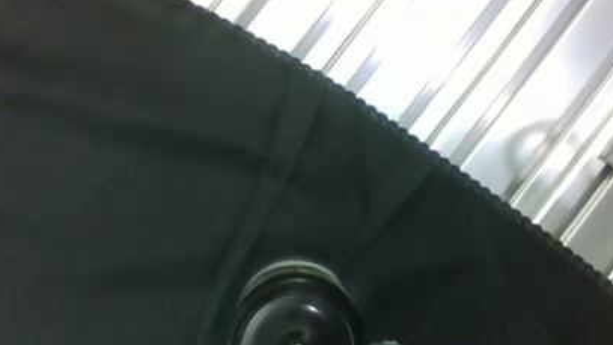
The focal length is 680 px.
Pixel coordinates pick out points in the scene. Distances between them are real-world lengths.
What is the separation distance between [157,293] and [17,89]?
14.7cm

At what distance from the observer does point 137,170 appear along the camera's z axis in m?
0.411

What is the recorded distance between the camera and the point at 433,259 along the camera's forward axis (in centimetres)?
42.0

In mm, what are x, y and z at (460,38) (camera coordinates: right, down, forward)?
(96, -84, 424)

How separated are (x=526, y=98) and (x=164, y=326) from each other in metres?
0.264

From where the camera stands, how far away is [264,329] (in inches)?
11.19

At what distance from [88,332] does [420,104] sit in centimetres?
24.5

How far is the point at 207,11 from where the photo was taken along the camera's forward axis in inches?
16.19

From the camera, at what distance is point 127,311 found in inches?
16.27

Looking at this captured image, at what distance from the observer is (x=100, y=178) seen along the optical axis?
410 mm

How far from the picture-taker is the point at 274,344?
0.274m

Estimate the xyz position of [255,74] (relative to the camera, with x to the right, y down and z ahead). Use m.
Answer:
(-0.031, -0.059, 0.412)

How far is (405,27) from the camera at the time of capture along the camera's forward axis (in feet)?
1.385

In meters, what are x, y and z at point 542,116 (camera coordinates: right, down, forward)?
(0.148, -0.035, 0.426)

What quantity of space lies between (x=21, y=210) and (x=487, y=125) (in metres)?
0.288

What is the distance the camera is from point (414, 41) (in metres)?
0.422

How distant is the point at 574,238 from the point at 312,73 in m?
0.194

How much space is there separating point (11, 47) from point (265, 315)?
0.237 meters
